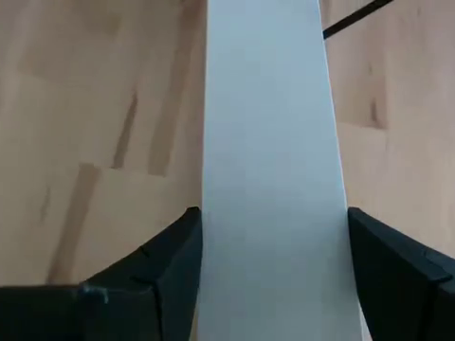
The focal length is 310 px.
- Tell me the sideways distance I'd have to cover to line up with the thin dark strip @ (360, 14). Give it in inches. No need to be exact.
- 3 inches to the right
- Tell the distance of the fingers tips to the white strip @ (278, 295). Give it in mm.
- 24 millimeters
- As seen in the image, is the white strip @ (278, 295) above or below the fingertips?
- below
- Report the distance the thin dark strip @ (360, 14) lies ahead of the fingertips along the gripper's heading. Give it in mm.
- 155 millimeters
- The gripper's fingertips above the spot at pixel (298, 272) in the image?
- yes
